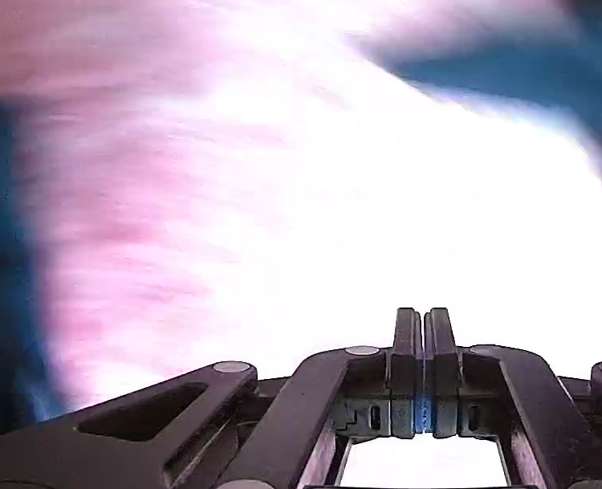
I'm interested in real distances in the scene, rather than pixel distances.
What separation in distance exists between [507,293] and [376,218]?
0.104 m

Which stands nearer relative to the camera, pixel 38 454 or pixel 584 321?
pixel 38 454

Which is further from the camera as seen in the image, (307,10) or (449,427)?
(307,10)

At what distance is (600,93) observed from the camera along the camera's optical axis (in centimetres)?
45.4

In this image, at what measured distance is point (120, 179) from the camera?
425mm

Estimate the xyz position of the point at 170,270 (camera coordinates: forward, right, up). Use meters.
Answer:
(0.389, -0.086, -0.018)

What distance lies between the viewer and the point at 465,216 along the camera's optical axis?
1.373 feet

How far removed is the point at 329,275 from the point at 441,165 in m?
0.128

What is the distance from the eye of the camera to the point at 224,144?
0.445 metres

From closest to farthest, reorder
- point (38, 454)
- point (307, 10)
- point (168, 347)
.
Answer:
point (38, 454)
point (168, 347)
point (307, 10)

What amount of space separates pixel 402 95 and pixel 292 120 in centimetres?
9.4

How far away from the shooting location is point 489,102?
1.542 feet

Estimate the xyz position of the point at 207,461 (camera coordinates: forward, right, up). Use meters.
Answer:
(0.075, -0.013, -0.028)

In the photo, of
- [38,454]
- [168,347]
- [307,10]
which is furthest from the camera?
[307,10]

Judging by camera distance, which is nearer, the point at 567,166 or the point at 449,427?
the point at 449,427

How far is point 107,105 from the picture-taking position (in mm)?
461

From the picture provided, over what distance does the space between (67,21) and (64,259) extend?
249mm

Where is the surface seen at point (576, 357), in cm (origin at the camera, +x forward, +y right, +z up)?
(36.1, 17.7, -7.8)

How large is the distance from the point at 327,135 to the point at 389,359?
364mm

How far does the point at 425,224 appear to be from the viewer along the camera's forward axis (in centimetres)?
41.4

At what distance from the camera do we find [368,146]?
44.8cm

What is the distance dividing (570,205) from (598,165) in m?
0.053

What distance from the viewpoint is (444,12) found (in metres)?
0.530
